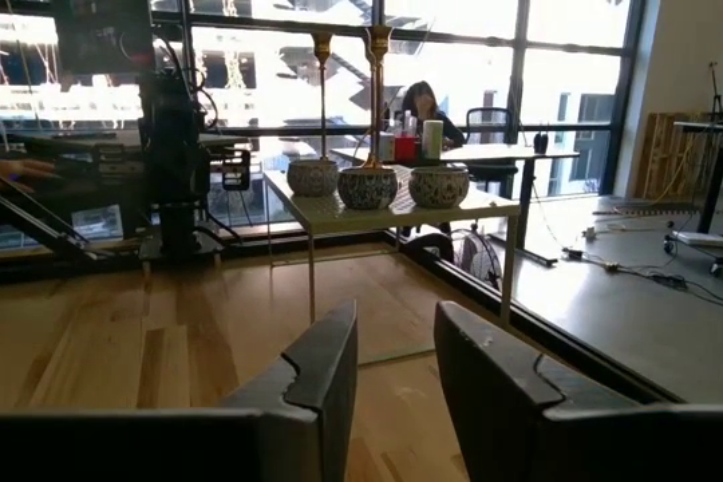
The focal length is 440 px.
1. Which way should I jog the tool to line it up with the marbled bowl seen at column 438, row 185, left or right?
right
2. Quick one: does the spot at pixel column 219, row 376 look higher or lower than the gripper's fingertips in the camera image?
lower
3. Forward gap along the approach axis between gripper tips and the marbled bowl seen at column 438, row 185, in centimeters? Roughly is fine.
32 centimeters
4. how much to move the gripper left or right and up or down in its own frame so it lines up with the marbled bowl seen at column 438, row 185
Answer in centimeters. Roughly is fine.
right 6 centimeters / down 4 centimeters
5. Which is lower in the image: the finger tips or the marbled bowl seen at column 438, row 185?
the finger tips
